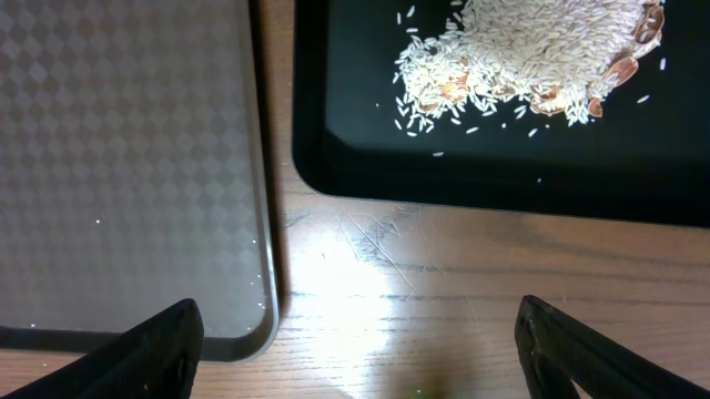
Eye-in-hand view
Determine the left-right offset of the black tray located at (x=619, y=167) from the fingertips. Around 16.2 centimeters right.
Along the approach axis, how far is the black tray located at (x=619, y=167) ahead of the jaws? Roughly 13.4 centimeters ahead of the tips.
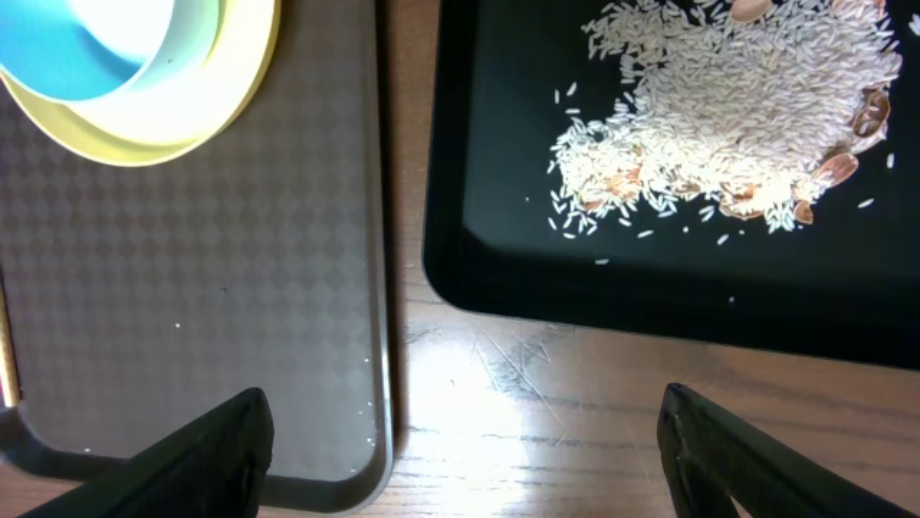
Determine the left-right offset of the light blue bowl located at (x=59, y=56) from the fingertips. Around 21.8 centimeters left.
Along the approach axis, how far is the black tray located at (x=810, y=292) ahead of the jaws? Roughly 12.4 centimeters ahead of the tips.
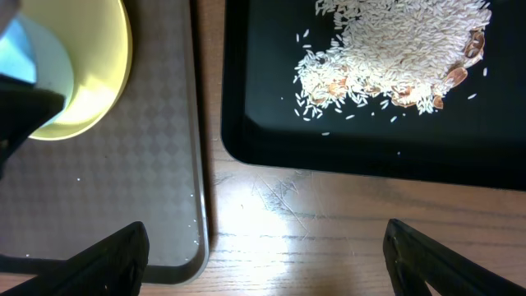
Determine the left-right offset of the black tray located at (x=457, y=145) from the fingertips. Around 16.5 centimeters right.
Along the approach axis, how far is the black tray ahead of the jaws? Roughly 13.3 centimeters ahead of the tips.
